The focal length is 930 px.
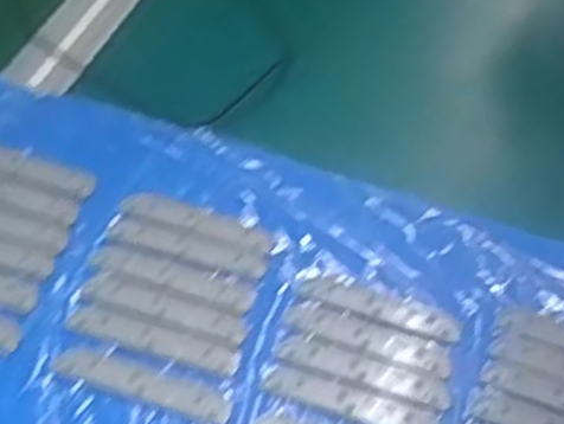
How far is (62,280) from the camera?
17.34 inches

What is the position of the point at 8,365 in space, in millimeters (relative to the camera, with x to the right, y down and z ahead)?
(-116, 66, 408)

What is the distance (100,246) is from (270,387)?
0.114 m

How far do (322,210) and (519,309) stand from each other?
0.112m

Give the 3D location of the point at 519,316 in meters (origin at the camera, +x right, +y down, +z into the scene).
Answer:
(0.111, 0.049, 0.425)

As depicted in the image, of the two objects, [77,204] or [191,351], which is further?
[77,204]

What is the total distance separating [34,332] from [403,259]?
0.172 metres

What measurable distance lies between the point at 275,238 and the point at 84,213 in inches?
3.76

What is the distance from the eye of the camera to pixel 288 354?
41.4cm

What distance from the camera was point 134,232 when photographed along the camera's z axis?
46.2 centimetres

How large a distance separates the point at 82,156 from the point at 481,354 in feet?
0.763

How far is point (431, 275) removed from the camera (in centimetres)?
44.0

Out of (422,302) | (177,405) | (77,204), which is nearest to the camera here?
(177,405)

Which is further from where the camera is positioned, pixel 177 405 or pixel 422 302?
pixel 422 302

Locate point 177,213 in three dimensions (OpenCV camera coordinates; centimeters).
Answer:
(-5.1, 0.1, 47.2)

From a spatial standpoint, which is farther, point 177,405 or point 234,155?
point 234,155

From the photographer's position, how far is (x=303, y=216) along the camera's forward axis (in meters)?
0.472

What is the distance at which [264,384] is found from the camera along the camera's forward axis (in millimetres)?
401

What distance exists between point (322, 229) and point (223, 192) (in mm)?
55

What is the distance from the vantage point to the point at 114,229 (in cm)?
46.3

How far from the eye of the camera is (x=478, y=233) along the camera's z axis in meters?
0.460

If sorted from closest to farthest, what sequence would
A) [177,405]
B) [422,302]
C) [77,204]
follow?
[177,405]
[422,302]
[77,204]

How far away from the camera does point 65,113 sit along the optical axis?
532mm
